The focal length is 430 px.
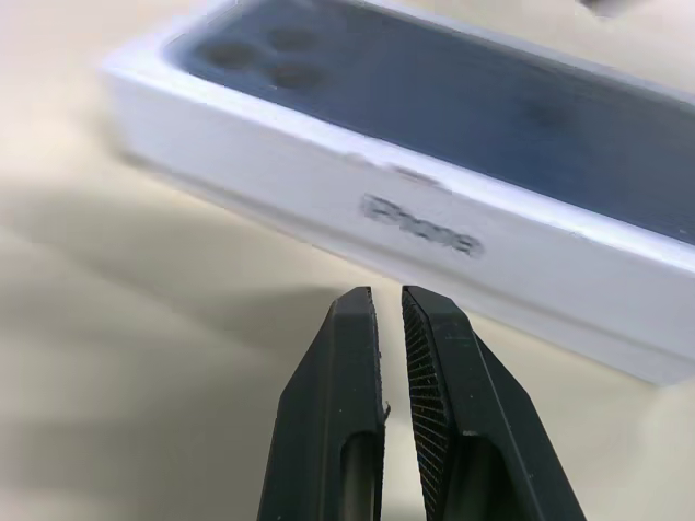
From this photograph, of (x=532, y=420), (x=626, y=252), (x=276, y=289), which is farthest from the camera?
(x=276, y=289)

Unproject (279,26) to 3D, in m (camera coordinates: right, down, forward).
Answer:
(-0.019, -0.067, 0.122)

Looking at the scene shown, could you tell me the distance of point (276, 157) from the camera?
0.338ft

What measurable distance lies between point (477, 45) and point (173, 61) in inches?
3.51

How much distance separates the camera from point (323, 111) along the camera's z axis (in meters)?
0.099

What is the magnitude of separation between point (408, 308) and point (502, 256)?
0.027 meters

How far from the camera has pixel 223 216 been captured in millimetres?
129

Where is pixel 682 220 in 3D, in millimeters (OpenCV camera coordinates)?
(75, -9, 96)

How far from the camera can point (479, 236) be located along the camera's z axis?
0.095 meters

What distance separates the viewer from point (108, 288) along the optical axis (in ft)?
0.372

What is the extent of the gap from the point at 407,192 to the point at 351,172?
0.043 feet

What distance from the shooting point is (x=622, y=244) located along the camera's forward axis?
0.285 feet

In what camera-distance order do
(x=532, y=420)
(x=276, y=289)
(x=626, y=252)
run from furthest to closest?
(x=276, y=289) → (x=626, y=252) → (x=532, y=420)

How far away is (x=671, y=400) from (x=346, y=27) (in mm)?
142

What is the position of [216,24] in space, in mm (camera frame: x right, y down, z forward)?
(-37, -66, 120)

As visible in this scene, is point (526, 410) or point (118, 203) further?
point (118, 203)

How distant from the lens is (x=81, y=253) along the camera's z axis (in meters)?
0.118

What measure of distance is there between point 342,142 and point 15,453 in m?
0.098

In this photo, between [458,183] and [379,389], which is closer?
[379,389]

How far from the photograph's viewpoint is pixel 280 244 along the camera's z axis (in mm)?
127

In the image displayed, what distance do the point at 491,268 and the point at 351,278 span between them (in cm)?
3.9

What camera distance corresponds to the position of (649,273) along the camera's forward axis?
8.9 cm
